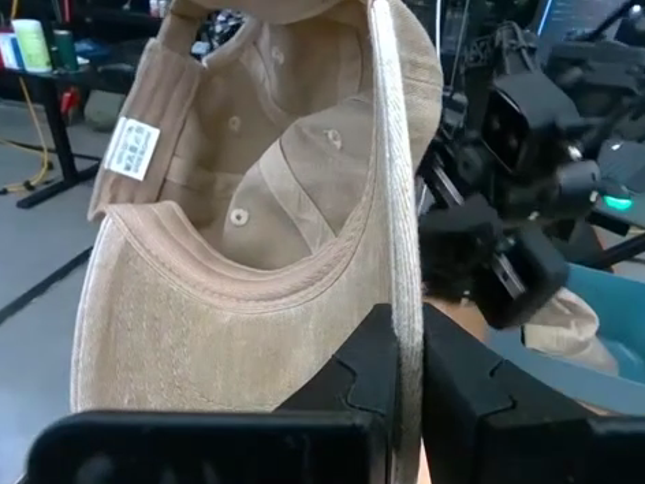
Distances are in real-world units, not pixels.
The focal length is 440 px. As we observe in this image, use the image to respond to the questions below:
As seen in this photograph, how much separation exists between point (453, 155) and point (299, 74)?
0.447ft

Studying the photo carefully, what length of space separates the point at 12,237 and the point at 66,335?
34.85 inches

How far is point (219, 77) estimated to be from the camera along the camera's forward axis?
9.02 inches

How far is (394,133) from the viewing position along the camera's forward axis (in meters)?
0.101

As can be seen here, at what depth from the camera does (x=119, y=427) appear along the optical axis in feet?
0.114

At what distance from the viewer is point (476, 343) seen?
0.078m

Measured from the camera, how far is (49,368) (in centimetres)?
165.4

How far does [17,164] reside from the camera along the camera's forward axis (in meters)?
3.033

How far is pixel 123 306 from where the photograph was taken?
0.608 feet

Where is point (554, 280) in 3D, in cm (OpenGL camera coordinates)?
(13.3, -2.2, -24.5)

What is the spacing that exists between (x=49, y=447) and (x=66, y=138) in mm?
3218

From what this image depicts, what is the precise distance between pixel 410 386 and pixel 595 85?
0.309 meters

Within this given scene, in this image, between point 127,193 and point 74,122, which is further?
point 74,122

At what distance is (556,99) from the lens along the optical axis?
0.258 meters

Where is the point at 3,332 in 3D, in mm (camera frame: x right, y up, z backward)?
(-1242, -355, -1782)

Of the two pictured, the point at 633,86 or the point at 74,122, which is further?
the point at 74,122

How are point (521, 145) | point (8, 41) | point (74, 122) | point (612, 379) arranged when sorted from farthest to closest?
point (74, 122) > point (8, 41) > point (612, 379) > point (521, 145)

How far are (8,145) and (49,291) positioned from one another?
6.215 feet

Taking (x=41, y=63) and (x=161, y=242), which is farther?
(x=41, y=63)

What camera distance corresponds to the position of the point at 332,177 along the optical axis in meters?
0.199

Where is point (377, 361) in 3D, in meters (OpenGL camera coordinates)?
(0.009, -0.020, -0.073)

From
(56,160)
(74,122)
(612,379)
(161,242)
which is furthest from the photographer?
(74,122)

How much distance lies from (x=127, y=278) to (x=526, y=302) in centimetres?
21.6
